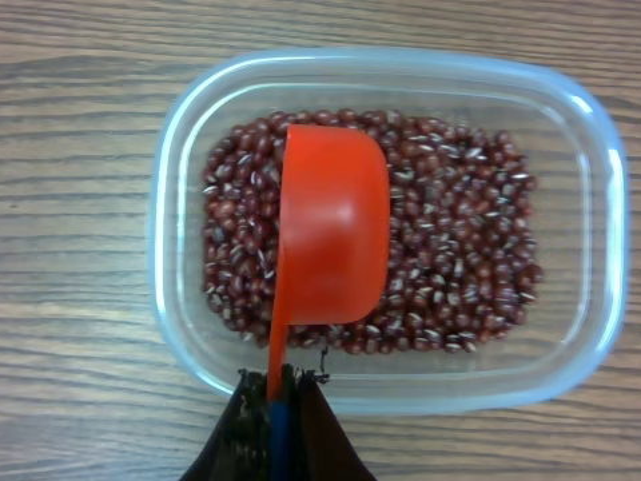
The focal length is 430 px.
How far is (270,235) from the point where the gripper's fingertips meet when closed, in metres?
0.076

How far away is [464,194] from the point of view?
0.566ft

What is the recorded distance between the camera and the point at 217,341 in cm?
16.3

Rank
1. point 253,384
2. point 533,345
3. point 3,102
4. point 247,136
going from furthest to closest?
point 533,345
point 3,102
point 247,136
point 253,384

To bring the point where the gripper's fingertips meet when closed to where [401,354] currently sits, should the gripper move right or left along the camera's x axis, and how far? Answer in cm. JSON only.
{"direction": "right", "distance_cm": 3.8}

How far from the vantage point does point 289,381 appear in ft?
0.278

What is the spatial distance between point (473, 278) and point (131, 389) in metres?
0.161

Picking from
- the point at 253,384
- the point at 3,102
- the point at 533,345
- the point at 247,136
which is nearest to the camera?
the point at 253,384

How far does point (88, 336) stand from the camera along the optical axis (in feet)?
0.642

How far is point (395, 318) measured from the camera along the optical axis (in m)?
0.170

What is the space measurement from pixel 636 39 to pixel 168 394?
0.297m

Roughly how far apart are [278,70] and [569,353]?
135 mm

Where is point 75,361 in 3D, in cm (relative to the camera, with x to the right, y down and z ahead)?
(-11.5, 5.7, 19.5)

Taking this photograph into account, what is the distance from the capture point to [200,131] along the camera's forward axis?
5.47 inches

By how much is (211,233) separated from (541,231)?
6.50 inches

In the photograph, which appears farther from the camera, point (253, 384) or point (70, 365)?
point (70, 365)

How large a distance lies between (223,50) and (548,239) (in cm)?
18.7

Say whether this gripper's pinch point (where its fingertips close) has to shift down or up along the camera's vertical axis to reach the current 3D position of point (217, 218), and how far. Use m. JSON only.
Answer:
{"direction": "up", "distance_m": 0.043}

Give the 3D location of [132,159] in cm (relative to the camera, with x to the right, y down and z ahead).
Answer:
(-8.9, -3.8, 19.9)

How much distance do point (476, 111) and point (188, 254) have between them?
12.6 cm

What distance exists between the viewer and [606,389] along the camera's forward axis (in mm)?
232

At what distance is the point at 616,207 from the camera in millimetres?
152

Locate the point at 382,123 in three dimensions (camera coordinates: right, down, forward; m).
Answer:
(0.023, -0.044, 0.165)

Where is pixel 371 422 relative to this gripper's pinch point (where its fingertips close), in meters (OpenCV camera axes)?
(0.032, 0.055, 0.120)

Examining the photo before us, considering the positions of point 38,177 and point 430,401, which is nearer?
point 430,401

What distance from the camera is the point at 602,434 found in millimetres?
231
